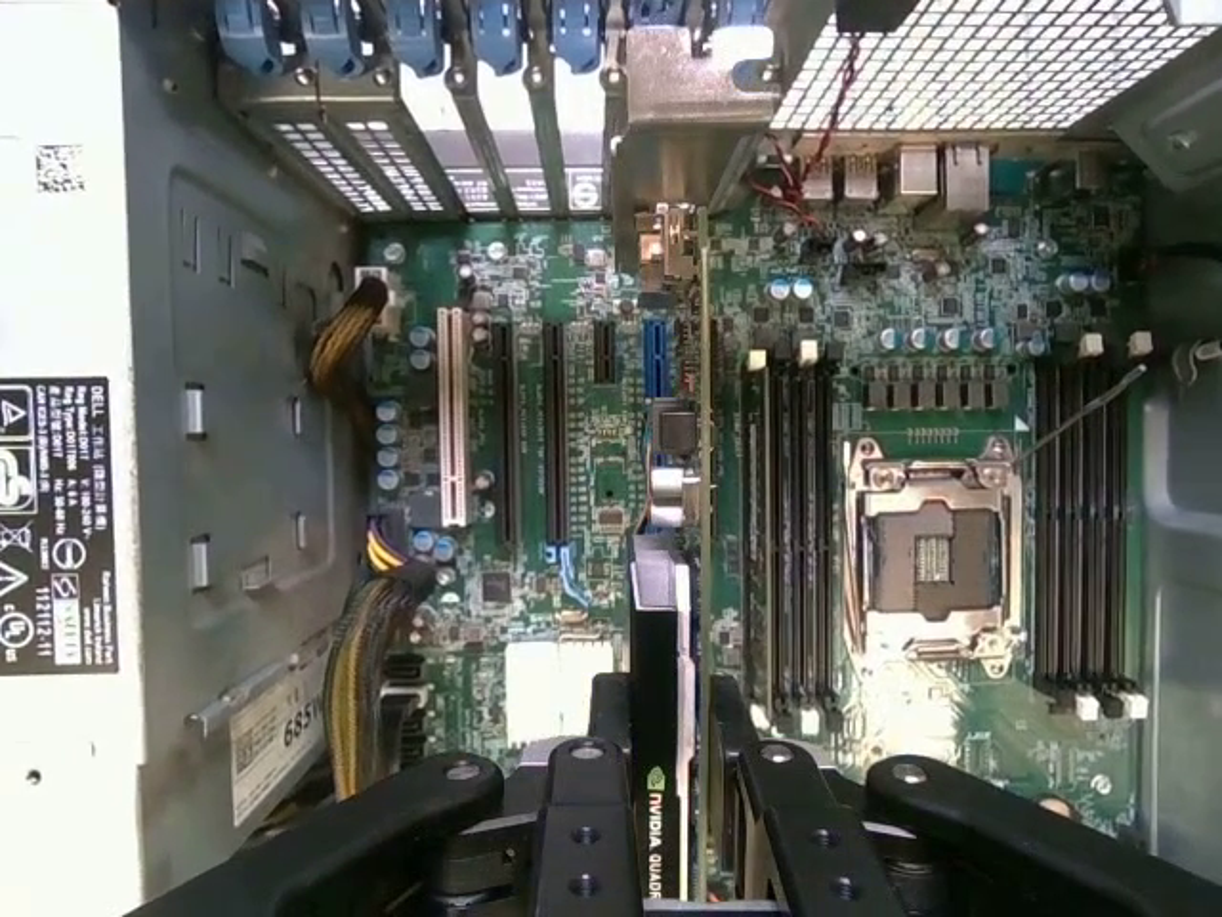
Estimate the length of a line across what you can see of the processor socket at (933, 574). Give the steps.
True size ≈ 8.3 cm
Opposite edges: (933, 461), (933, 660)
Size in pixels = 660 − 461 = 199 px
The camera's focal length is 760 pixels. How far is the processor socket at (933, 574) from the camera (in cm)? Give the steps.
Depth = focal length × true size / size in pixels = 760 × 8.3 / 199 = 31.7 cm
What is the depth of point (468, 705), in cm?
31.3
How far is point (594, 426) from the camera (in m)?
0.308
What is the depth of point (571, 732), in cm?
30.8
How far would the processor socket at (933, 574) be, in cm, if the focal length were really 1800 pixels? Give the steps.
Depth = focal length × true size / size in pixels = 1800 × 8.3 / 199 = 75.1 cm
